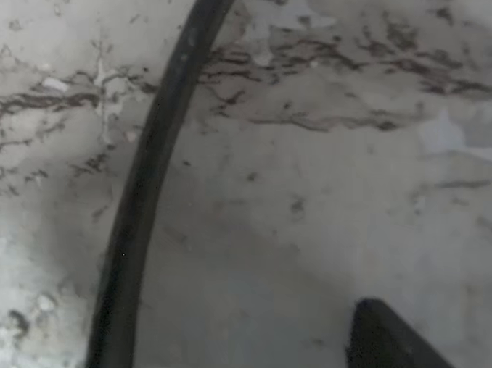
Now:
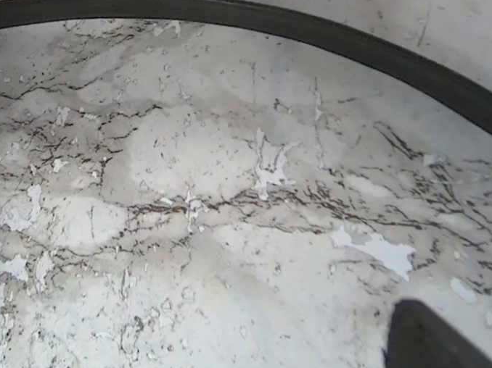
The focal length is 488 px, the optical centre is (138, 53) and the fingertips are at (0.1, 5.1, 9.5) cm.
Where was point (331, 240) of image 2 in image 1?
[419, 141]
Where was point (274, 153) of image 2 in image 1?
out of view
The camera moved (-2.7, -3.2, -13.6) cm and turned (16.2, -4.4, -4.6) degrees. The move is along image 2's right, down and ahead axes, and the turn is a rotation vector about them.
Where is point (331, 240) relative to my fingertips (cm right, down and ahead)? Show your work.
Same point in image 1: (419, 141)
Lens distortion: small
Without the rotation = (419, 141) rotated by (-16.2, 4.4, 4.6) degrees = (491, 334)
Disparity in x = 491 - 331 = 160 px
Pixels from centre = 491 - 138 = 353 px
Depth = (focal length * move right - pixels from centre * move ahead) / disparity = (488 * (-2.7) - 353 * (-13.6)) / 160 = (-1317.6 - (-4800.8)) / 160 = 3483.2 / 160 = 21.8 cm
Right of the camera ≈ 8.7 cm
Down from the camera ≈ 7.8 cm
From the fingertips = (right, down, depth) - fingertips = (8.7, 7.8, 21.8) - (0.1, 5.1, 9.5) = (8.6, 2.7, 12.3) cm
Would the fingertips close on that exact spot? no
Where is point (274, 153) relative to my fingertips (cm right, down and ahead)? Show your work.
Same point in image 1: out of view, so can't triangulate
Depth ≈ 23.8 cm
Right of the camera ≈ 6.7 cm
Down from the camera ≈ 4.5 cm
From the fingertips = (right, down, depth) - fingertips = (6.7, 4.5, 23.8) - (0.1, 5.1, 9.5) = (6.6, -0.6, 14.3) cm
Would the fingertips close on that exact spot? no
